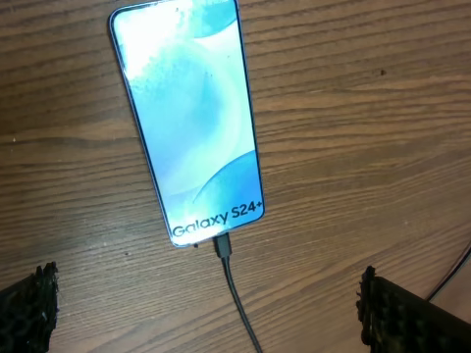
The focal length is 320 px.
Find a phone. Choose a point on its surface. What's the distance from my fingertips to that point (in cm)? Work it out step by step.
Where the fingertips would meet: pixel (207, 289), depth ≈ 9.5 cm
Phone: pixel (176, 35), depth ≈ 18.2 cm
Forward = object depth - fingertip depth = 18.2 - 9.5 = 8.7 cm
Right of the fingertips ≈ -1.9 cm
Down from the fingertips ≈ -11.5 cm
Straight-line distance = √(forward² + right² + down²) = √(8.7² + (-1.9)² + (-11.5)²) = 14.5 cm
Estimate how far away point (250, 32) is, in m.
0.203
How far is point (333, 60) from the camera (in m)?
0.229
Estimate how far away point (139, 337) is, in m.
0.260
